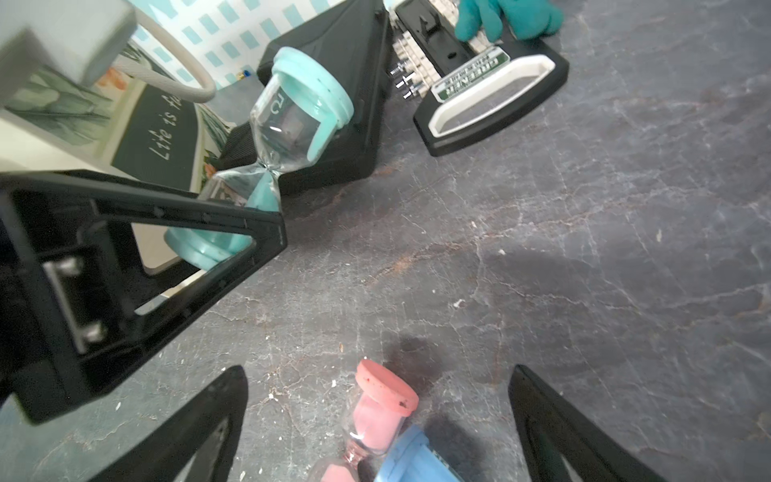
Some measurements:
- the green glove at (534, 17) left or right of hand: right
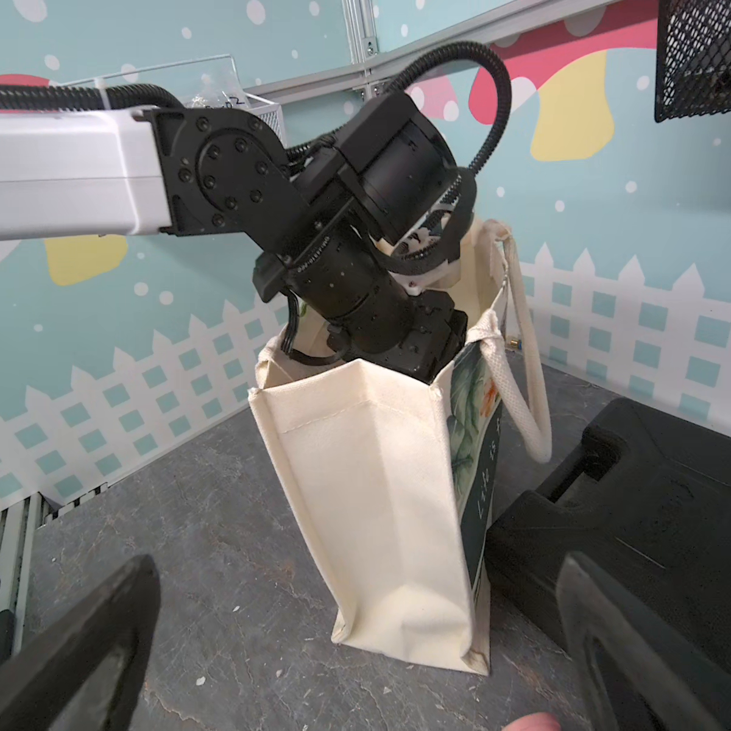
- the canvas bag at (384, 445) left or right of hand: right
